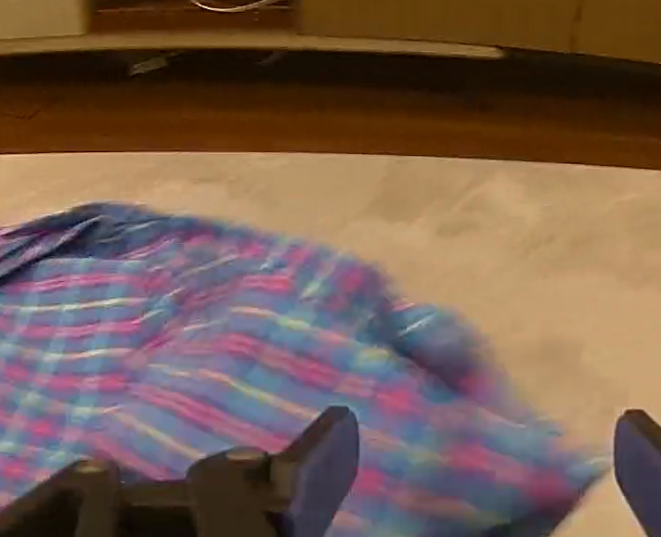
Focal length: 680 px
Pick the farther one: the spot at 648,348 or the spot at 570,86.
The spot at 570,86.

Is the spot at 486,131 more remote from the camera than the spot at 81,57?
Nope.

Say which is more distant from the camera: the spot at 248,61 or the spot at 110,33.
The spot at 248,61.

How far is the spot at 486,131 located from the spot at 433,114, in cm? Round it. Spell it out.
Twelve centimetres.

Estimate the camera's range to the spot at 433,114. In cm, please. Round it. Spell it out.
One hundred thirty-six centimetres.

Report the point-to-point distance between the spot at 81,57 and the spot at 570,86. In cm, please. Round it. Spell it out.
One hundred twenty-one centimetres.

